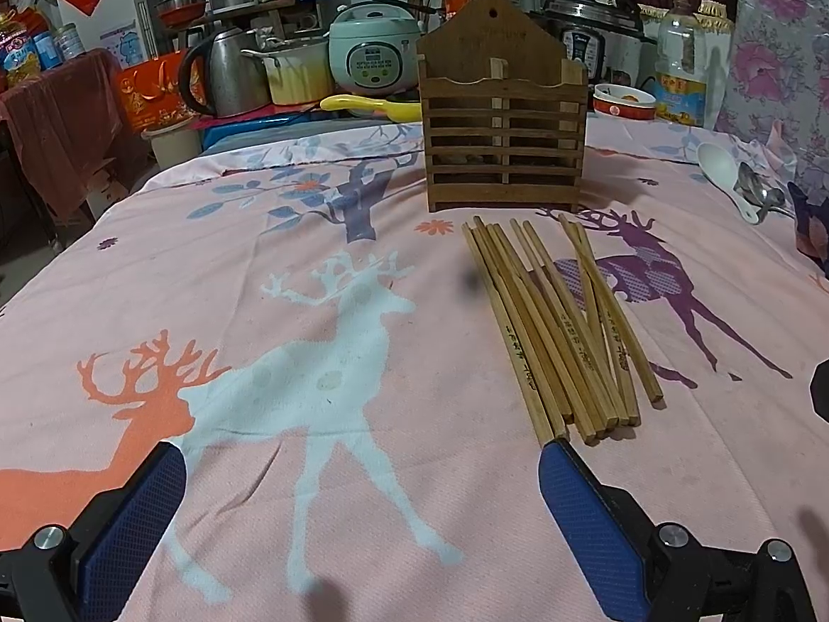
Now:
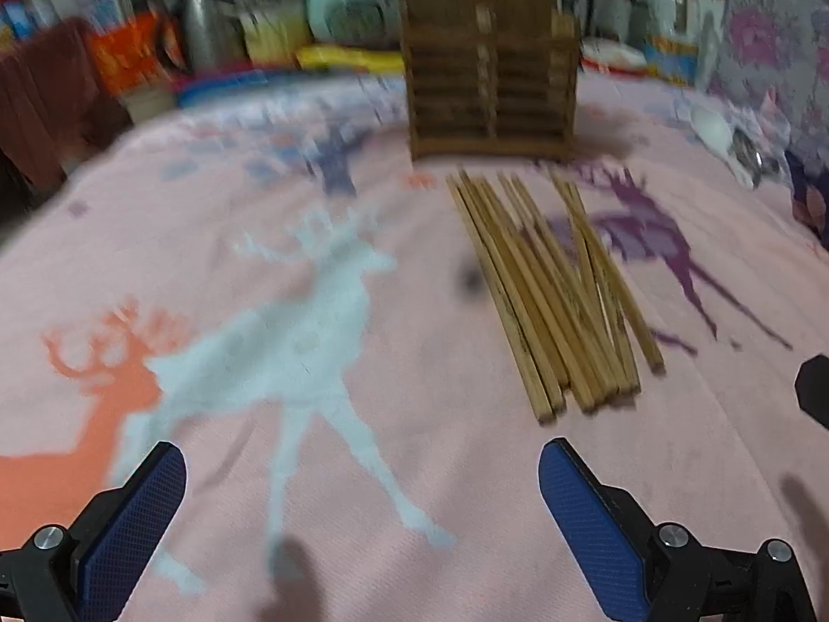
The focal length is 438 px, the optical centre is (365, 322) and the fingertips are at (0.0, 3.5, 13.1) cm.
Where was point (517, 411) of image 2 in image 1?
[523, 441]
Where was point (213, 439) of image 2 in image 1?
[241, 464]
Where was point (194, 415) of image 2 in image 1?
[224, 441]
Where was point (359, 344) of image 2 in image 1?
[379, 381]
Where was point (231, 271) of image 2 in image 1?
[257, 310]
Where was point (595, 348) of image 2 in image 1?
[597, 384]
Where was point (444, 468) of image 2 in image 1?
[455, 493]
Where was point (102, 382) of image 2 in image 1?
[134, 408]
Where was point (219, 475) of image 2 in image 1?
[246, 496]
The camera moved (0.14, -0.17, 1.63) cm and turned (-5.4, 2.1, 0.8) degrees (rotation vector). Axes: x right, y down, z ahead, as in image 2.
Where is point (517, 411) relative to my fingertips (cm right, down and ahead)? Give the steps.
Match in image 1: (523, 441)
Lens distortion: too large to triangulate
Depth by eye ≈ 16.2 cm
Right of the camera ≈ 5.9 cm
Down from the camera ≈ 3.5 cm
Offset = (right, down, depth) − fingertips = (5.9, 3.5, 16.2) − (0.0, 3.5, 13.1) = (5.9, 0.0, 3.1) cm
Between the fingers? no
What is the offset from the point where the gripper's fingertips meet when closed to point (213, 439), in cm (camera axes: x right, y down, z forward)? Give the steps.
Match in image 1: (241, 464)
Lens distortion: too large to triangulate
Depth by eye ≈ 16.1 cm
Right of the camera ≈ -6.0 cm
Down from the camera ≈ 4.6 cm
Offset = (right, down, depth) − fingertips = (-6.0, 4.6, 16.1) − (0.0, 3.5, 13.1) = (-6.0, 1.1, 3.0) cm
Between the fingers? no
